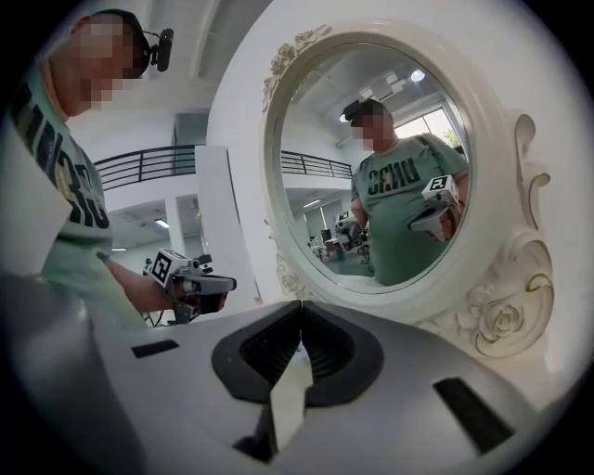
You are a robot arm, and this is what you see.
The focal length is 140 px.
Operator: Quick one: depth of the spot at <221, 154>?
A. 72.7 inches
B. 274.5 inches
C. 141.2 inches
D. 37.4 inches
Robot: D.
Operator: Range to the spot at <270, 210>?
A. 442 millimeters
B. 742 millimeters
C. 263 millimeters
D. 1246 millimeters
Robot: A.
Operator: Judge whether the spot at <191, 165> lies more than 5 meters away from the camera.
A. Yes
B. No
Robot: B.
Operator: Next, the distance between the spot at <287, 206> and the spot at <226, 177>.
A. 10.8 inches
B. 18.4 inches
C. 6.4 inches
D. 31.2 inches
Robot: D.
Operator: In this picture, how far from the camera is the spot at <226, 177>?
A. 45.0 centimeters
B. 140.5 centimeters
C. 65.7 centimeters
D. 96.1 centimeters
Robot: D.
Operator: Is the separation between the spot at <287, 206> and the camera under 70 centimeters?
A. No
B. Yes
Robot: B.
